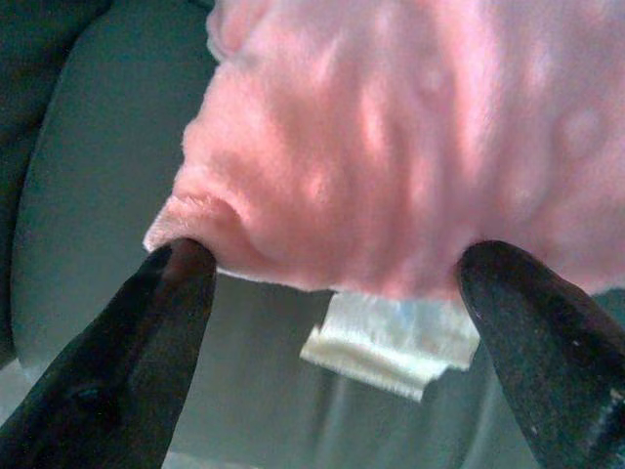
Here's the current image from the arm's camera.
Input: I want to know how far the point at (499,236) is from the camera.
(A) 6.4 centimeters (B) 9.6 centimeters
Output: B
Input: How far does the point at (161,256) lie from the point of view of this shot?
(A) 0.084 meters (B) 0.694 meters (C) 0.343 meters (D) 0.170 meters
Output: A
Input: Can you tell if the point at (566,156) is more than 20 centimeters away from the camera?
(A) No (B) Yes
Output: A
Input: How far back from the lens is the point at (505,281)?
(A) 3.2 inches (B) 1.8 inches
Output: A
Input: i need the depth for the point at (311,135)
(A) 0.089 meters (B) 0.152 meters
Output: A
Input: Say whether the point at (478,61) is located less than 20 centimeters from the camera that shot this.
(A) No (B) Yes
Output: B
